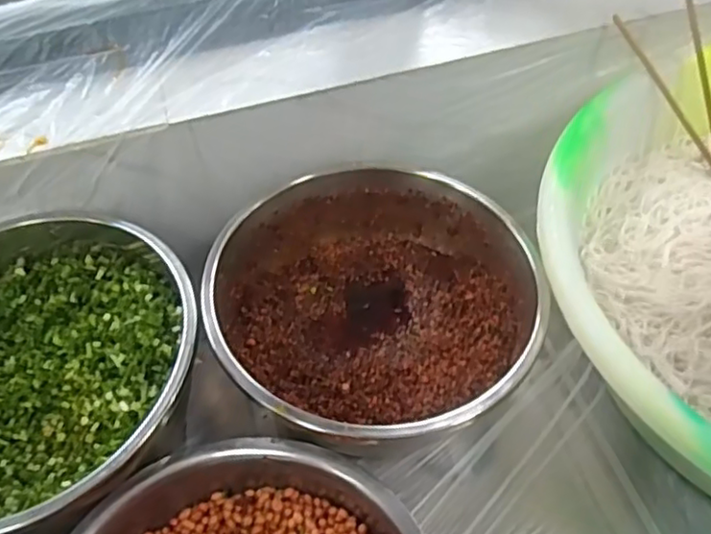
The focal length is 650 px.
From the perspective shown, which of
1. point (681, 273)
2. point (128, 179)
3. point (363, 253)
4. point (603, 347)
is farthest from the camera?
point (363, 253)

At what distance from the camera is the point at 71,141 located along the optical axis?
0.717 meters

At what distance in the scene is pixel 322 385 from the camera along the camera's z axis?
0.707 m

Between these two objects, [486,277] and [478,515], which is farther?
[486,277]

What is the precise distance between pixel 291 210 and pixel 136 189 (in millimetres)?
182

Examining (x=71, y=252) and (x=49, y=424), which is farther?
(x=71, y=252)

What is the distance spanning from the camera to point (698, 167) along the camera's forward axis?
816 millimetres

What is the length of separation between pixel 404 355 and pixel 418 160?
25.5 cm

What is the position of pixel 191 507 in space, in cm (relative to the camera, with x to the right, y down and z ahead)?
(-16.2, 23.8, 64.7)

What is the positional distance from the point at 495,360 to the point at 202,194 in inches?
15.17

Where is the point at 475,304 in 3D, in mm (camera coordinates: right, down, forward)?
(139, 44, 757)

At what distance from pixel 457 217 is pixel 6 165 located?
51.4cm

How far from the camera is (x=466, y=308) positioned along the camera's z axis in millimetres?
763

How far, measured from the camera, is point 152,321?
71.7 centimetres

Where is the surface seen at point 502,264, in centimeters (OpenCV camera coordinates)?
(17.3, -0.3, 77.2)

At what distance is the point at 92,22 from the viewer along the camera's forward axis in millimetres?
796

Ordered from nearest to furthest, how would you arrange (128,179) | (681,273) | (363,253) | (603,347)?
1. (603,347)
2. (681,273)
3. (128,179)
4. (363,253)

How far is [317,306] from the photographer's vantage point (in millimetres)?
800

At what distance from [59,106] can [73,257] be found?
0.587 ft

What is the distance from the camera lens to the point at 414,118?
800mm

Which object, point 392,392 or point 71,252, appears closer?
point 392,392

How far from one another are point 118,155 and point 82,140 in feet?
0.131

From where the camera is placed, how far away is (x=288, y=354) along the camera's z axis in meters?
0.734
